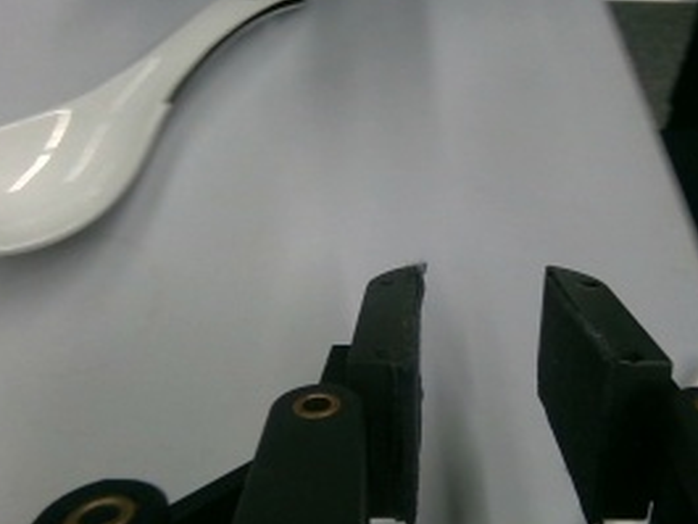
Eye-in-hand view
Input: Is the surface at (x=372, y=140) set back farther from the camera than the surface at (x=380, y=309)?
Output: Yes.
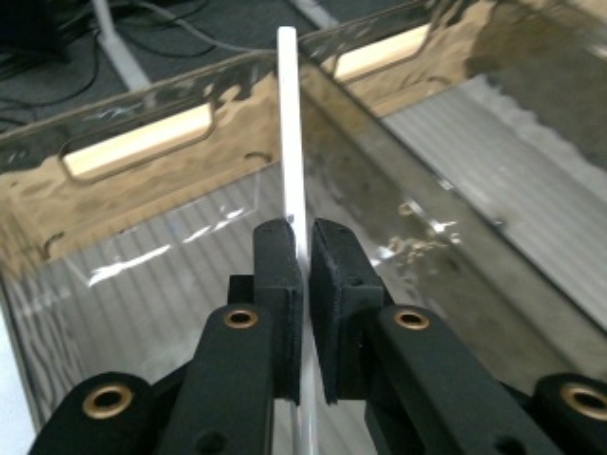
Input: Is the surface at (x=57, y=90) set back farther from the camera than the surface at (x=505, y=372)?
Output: Yes.
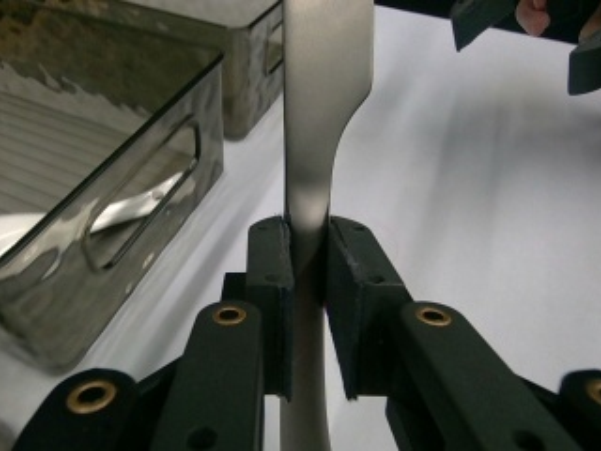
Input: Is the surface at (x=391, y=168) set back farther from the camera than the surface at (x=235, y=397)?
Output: Yes.
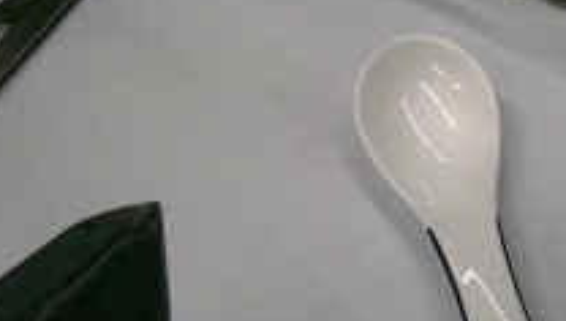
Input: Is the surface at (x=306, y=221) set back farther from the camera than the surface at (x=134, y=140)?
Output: No.
